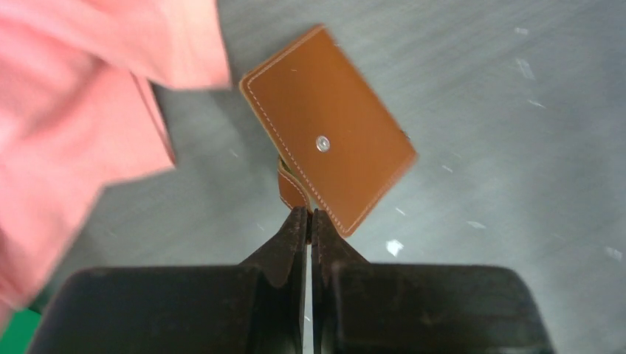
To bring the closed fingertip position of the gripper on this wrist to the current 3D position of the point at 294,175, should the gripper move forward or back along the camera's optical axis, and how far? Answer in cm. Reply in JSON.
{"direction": "forward", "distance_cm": 2.1}

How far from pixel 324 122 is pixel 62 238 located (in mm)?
179

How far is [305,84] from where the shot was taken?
0.582 ft

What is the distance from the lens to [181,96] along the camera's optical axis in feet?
0.64

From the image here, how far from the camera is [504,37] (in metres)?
0.21

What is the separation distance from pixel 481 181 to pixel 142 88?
0.23 m

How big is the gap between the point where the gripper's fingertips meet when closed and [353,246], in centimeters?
8.7

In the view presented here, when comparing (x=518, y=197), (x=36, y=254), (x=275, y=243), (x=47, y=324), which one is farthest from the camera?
(x=518, y=197)

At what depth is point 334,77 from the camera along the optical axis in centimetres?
18.4

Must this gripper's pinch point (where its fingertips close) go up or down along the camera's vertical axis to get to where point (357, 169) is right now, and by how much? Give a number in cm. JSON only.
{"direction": "up", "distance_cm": 2.3}

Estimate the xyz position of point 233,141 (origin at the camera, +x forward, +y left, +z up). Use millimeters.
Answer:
(203, 50, 24)

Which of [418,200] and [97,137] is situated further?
[418,200]

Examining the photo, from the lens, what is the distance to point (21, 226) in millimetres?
189

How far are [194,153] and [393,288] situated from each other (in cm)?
19.0

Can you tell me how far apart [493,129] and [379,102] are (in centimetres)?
9.0

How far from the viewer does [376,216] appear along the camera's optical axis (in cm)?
22.3

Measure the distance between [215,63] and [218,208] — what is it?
0.295ft

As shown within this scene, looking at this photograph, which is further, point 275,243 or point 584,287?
point 584,287

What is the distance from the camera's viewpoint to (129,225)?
0.675ft

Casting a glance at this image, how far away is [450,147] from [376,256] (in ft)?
0.30

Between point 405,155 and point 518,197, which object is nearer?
point 405,155

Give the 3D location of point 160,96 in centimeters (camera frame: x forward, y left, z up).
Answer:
(19.2, 9.2, 5.0)

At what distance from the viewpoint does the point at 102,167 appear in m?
0.19

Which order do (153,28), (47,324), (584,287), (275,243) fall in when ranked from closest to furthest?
(47,324)
(275,243)
(153,28)
(584,287)

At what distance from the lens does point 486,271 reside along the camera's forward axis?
34 mm

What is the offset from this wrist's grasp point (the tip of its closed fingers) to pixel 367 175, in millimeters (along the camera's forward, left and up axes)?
(35, -34, 20)

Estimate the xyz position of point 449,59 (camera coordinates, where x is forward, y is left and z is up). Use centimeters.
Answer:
(20.7, -9.0, 7.8)
